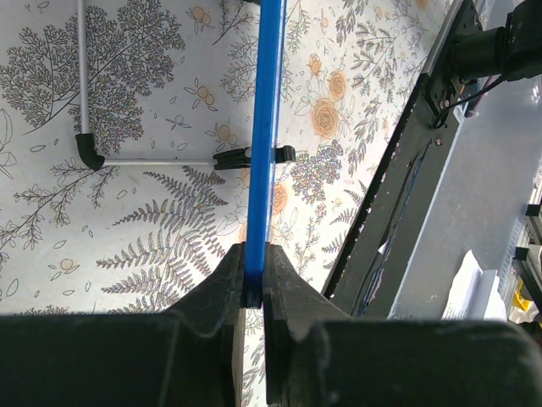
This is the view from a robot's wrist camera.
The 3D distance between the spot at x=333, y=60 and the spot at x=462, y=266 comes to 43.8 cm.
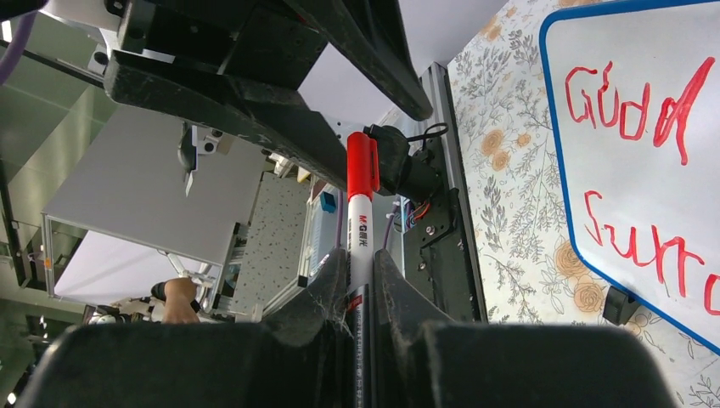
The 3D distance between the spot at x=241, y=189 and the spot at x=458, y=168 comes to 219.4 cm.
